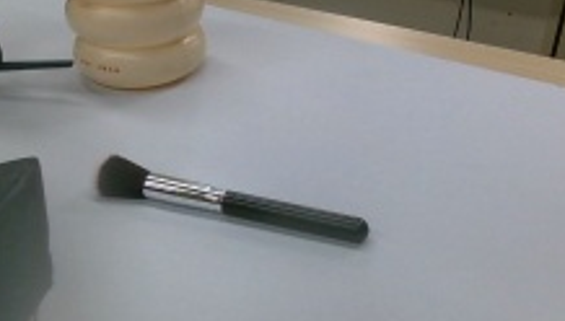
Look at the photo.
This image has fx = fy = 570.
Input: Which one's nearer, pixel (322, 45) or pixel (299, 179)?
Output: Should be pixel (299, 179).
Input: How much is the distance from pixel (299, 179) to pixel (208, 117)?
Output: That's roughly 0.093 metres.
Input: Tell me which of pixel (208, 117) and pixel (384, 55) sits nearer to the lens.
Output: pixel (208, 117)
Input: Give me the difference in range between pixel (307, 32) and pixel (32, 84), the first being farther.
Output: About 0.085 metres.
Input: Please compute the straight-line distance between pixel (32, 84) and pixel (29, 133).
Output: Around 0.078 metres, point to point.
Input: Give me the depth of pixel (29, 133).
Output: Pixel (29, 133) sits about 0.363 metres away.
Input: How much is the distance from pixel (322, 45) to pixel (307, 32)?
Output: Roughly 0.035 metres.
